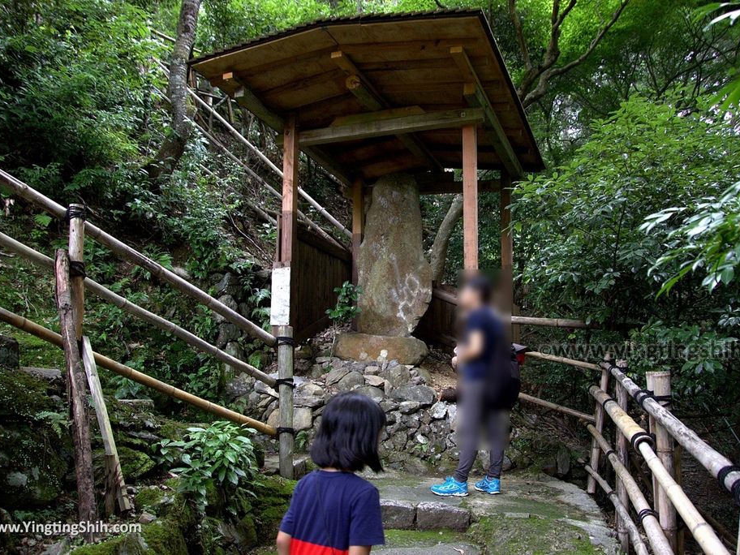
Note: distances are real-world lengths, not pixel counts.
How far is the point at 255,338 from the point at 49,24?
16.8 ft

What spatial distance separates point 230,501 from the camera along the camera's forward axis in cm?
336

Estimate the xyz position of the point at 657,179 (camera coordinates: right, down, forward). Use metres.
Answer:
(2.32, -0.79, 4.34)

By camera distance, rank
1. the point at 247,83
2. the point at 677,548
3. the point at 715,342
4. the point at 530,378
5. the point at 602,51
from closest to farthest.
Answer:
the point at 677,548 < the point at 715,342 < the point at 247,83 < the point at 530,378 < the point at 602,51

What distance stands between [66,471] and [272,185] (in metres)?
8.70

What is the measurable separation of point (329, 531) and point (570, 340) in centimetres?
507

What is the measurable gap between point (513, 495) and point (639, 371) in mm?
1430

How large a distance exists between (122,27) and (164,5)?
4015 millimetres

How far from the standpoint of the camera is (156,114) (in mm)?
9092

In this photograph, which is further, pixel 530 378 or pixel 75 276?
pixel 530 378

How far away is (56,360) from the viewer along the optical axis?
4.63m

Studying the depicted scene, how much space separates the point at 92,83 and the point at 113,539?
6.33 m

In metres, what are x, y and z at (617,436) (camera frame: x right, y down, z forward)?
(1.95, 1.26, 4.25)

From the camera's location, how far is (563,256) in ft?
16.3

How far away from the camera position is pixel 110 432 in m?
2.81

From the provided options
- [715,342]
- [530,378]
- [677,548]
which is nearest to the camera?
[677,548]

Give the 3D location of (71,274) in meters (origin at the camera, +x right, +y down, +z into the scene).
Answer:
(-1.60, -0.02, 2.96)

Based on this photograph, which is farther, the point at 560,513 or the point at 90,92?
the point at 90,92

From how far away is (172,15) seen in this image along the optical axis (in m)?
12.8

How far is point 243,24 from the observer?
10664 mm

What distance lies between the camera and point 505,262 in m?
7.15

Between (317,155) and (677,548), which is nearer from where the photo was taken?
(677,548)

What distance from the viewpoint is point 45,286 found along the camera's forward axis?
232 inches
